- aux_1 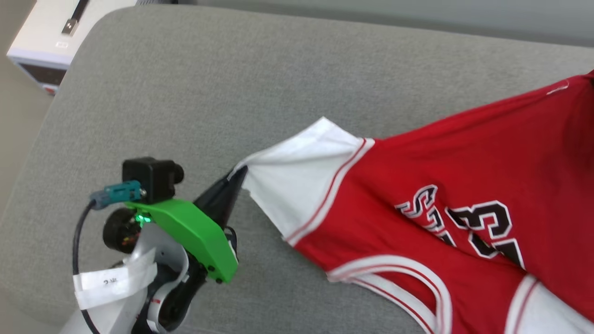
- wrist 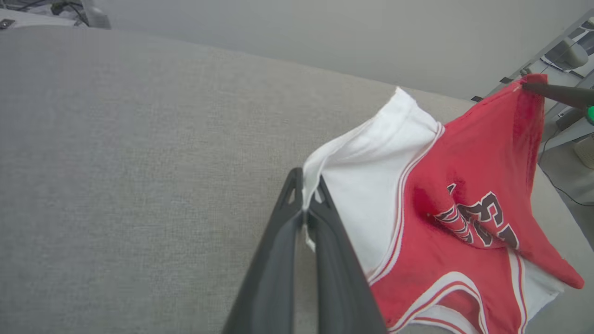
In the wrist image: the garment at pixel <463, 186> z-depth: 10.6 inches
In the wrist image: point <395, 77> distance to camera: 27.8 inches
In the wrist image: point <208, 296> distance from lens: 7.7 inches
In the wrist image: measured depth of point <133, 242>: 7.7 inches
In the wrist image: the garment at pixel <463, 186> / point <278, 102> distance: 10.3 inches
